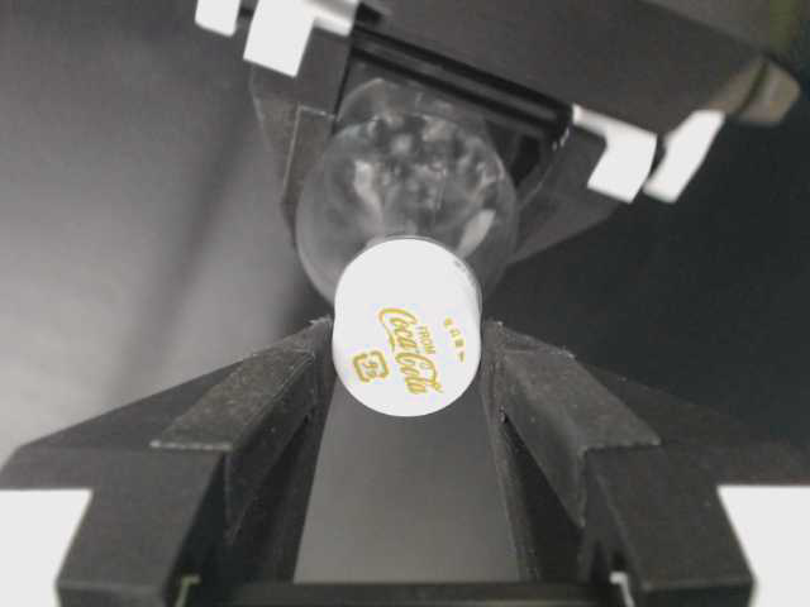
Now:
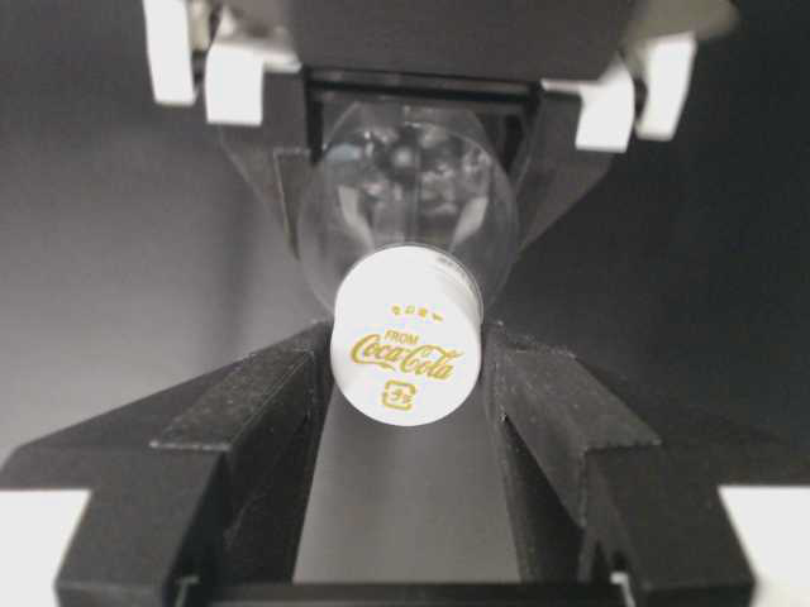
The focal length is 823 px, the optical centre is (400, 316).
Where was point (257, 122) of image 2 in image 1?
[292, 73]
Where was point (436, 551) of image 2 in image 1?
[329, 538]
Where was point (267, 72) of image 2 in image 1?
[316, 27]
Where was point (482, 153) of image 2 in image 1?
[498, 166]
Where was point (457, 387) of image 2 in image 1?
[450, 385]
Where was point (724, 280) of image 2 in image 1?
[668, 345]
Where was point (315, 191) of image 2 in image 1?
[334, 160]
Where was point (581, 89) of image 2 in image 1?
[608, 132]
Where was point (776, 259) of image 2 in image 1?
[719, 338]
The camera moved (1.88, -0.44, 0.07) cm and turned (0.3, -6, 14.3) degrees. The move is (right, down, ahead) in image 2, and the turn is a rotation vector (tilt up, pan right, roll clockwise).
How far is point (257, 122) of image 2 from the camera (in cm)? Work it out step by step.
In image 1: (292, 73)
Lens distortion: small
Without the rotation = (292, 73) rotated by (-0.3, 6, -14.3) degrees = (323, 104)
Parallax in x = 323 − 257 = 66 px
Pixels from centre = 323 − 400 = -77 px
Depth = (focal length × move right − pixels from centre × move ahead) ÷ parallax = (823 × 1.88 − (-77) × 0.07) ÷ 66 = (1547.24 − (-5.39)) ÷ 66 = 1552.63 ÷ 66 = 23.5 cm
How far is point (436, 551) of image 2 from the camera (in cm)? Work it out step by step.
In image 1: (329, 538)
Lens distortion: small
Without the rotation = (329, 538) rotated by (-0.3, 6, -14.3) degrees = (472, 543)
Parallax in x = 472 − 436 = 36 px
Pixels from centre = 472 − 400 = 72 px
Depth = (focal length × move right − pixels from centre × move ahead) ÷ parallax = (823 × 1.88 − 72 × 0.07) ÷ 36 = (1547.24 − 5.04) ÷ 36 = 1542.2 ÷ 36 = 42.8 cm
